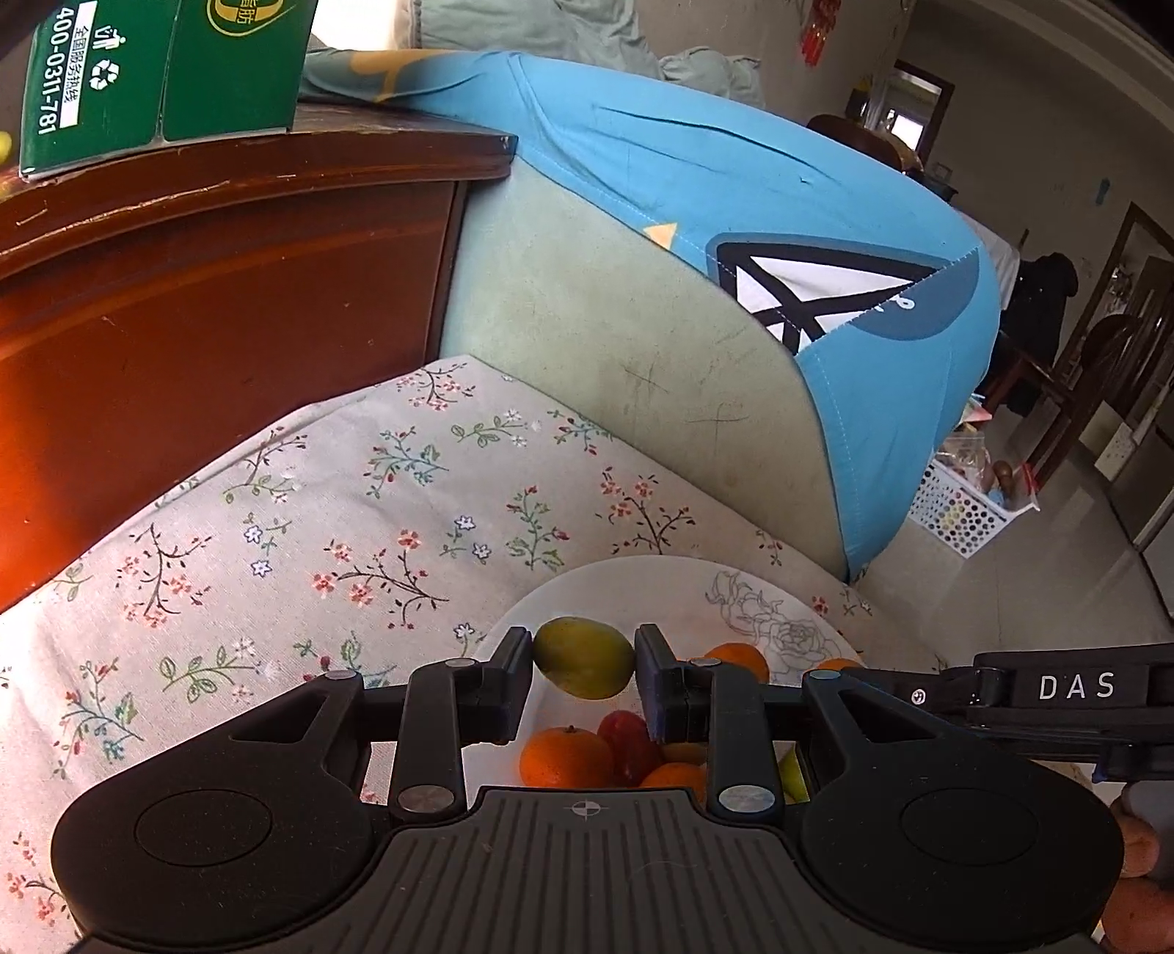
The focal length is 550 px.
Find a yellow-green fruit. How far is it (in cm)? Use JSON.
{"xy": [585, 657], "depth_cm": 14.0}
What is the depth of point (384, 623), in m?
0.215
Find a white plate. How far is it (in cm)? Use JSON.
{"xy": [703, 604], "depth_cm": 25.3}
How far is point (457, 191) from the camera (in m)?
0.289
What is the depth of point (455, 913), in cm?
4.2
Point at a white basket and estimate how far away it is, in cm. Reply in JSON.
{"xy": [963, 518], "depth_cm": 98.9}
